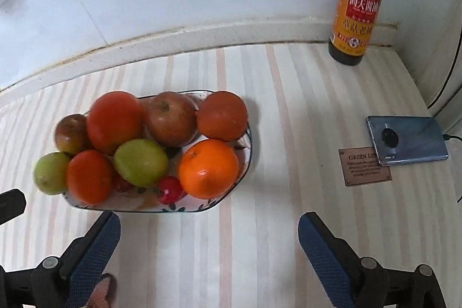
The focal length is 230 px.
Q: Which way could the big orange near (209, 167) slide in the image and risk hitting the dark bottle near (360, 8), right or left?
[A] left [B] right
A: [B] right
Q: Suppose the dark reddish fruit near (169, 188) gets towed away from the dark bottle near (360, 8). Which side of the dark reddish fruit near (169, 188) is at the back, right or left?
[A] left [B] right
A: [B] right
